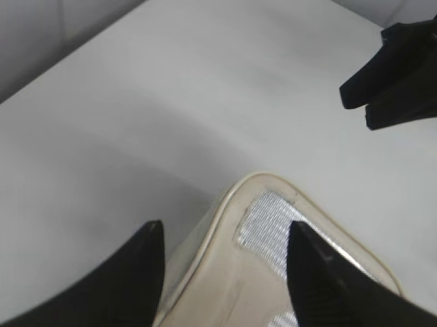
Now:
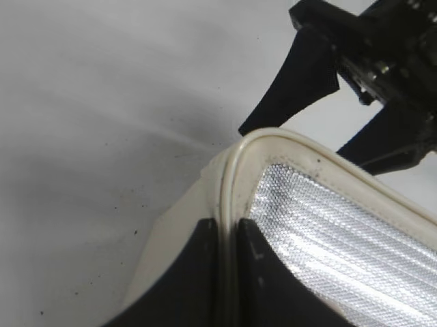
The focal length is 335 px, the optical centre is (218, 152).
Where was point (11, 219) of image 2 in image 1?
[96, 201]
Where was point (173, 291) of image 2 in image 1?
on the gripper
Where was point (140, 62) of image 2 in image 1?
[196, 126]
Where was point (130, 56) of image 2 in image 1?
[190, 121]
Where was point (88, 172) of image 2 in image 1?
[148, 184]
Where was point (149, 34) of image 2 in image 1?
[205, 110]
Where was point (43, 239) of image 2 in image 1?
[111, 218]
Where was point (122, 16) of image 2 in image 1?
[191, 97]
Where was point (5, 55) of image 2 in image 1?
[116, 109]
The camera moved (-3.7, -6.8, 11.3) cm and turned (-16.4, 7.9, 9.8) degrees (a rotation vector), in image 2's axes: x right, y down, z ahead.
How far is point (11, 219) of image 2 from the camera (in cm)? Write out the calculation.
In image 1: (96, 201)
Lens distortion: small
Without the rotation = (96, 201) rotated by (16.4, -7.9, -9.8) degrees = (45, 130)
Parallax in y = 130 - 219 = -89 px
Pixels from centre = 130 - 152 = -22 px
Depth = (focal length * move down - pixels from centre * move ahead) / parallax = (335 * (-6.8) - (-22) * 11.3) / (-89) = (-2278 - (-248.6)) / (-89) = -2029.4 / (-89) = 22.8 cm
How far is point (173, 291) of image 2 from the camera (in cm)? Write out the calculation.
In image 1: it moves with the camera, so can't triangulate
Depth by eye ~ 7.5 cm
